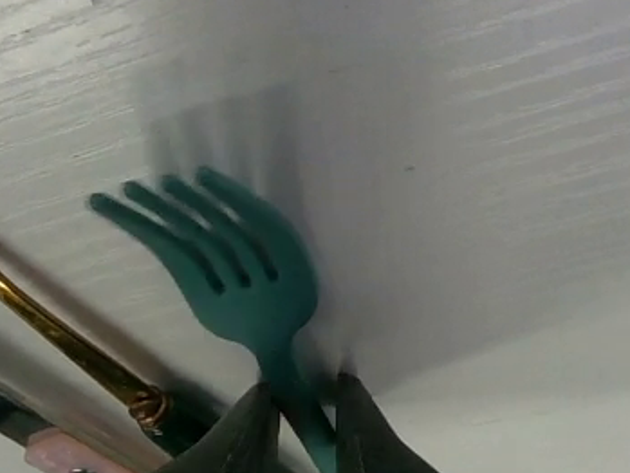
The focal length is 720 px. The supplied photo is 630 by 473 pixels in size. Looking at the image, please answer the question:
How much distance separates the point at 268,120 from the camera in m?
0.102

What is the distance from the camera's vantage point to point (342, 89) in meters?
0.099

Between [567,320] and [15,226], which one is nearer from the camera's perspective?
[15,226]

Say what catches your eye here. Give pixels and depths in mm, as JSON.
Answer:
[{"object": "teal fork", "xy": [235, 264], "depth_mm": 115}, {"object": "table", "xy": [564, 78], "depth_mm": 99}, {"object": "pink handle", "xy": [96, 466], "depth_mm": 151}]

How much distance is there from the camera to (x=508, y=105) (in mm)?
102

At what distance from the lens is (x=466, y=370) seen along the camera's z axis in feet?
0.472

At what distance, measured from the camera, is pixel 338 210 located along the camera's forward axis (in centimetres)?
11.3

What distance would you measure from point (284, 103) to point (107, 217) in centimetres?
3.3

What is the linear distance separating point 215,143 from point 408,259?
39mm

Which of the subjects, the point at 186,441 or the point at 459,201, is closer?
the point at 459,201

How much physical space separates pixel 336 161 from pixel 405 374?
0.056m

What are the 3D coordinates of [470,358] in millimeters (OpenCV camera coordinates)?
(31, 25, 141)

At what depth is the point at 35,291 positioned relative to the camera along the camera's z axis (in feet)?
0.398

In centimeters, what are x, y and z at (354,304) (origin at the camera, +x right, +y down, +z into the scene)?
(0.7, 1.2, 12.9)

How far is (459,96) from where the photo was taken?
0.101 m

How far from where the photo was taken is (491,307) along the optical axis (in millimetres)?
131

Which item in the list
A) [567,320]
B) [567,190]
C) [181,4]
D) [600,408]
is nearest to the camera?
[181,4]

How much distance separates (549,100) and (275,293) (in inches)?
2.03
